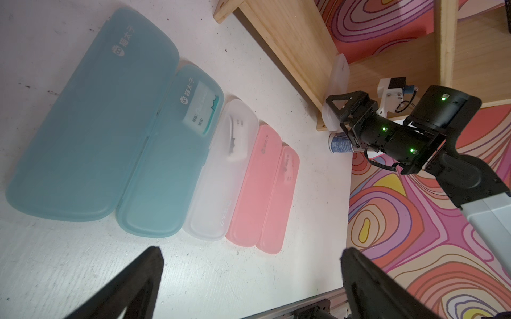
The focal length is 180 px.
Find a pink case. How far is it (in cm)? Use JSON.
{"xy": [245, 228], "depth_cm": 31.5}
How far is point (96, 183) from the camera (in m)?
0.171
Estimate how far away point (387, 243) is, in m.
0.664
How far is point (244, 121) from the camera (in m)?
0.317
